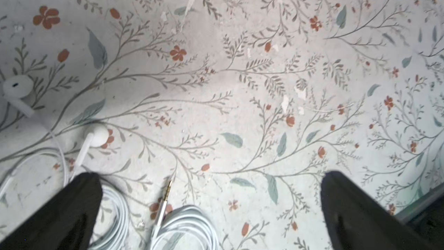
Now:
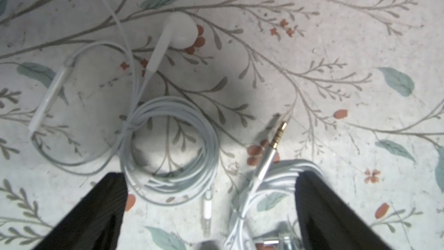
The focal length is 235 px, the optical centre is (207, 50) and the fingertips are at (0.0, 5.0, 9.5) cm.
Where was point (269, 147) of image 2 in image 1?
[163, 202]
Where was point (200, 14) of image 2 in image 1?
[109, 121]
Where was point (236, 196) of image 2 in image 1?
[145, 248]
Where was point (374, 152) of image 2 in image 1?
[231, 188]
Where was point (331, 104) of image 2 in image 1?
[199, 162]
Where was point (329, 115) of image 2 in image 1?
[199, 170]
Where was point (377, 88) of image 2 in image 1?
[222, 146]
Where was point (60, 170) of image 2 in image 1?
out of view
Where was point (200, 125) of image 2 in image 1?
[114, 198]
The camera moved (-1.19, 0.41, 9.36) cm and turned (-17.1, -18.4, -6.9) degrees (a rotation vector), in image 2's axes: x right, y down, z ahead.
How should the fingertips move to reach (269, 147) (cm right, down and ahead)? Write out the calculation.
Match in image 1: (163, 202)
Lens distortion: small
Corrected for the turn = (163, 202) rotated by (17.1, 18.4, 6.9) degrees = (229, 114)
Parallax in x = 229 - 269 = -40 px
Pixels from centre = 229 - 207 = 22 px
Depth = (focal length * move right - pixels from centre * move ahead) / parallax = (235 * (-1.19) - 22 * 9.36) / (-40) = (-279.65 - 205.92) / (-40) = -485.57 / (-40) = 12.1 cm
Right of the camera ~ 3.3 cm
Down from the camera ~ 4.7 cm
Offset = (right, down, depth) - fingertips = (3.3, 4.7, 12.1) - (0.0, 5.0, 9.5) = (3.3, -0.3, 2.6) cm
Is that point where the fingertips would close? no
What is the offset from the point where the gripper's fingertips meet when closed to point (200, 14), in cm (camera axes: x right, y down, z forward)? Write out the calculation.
Match in image 1: (109, 121)
Lens distortion: small, but non-square pixels can throw off triangulation
Depth by eye ~ 11.2 cm
Right of the camera = (x - centre x) * depth / focal length = (200 - 207) * 11.2 / 235 = -0.3 cm
Down from the camera = (y - centre y) * depth / focal length = (14 - 50) * 11.2 / 235 = -1.7 cm
Offset = (right, down, depth) - fingertips = (-0.3, -1.7, 11.2) - (0.0, 5.0, 9.5) = (-0.3, -6.7, 1.7) cm
Is that point where the fingertips would close? no
